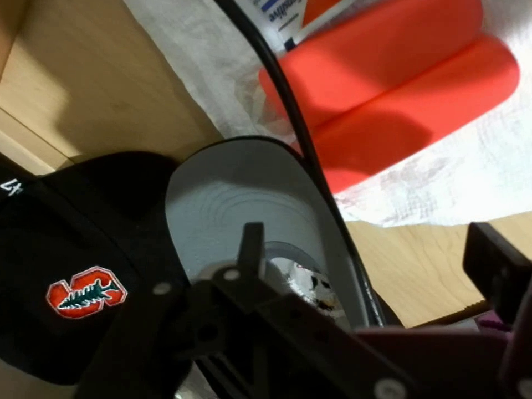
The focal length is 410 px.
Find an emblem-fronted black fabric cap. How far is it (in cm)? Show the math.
Position in the image: (51, 243)
Endpoints: (35, 376), (65, 169)
Apparent span = sqrt((65 - 35)^2 + (376 - 169)^2) = 209 px
Real span: about 15.0 cm
Distance = focal length * real span / apparent span = 410 * 15.0 / 209 = 29.4 cm
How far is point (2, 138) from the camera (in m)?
0.29
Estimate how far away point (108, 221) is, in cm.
28.2
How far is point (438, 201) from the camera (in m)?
0.25
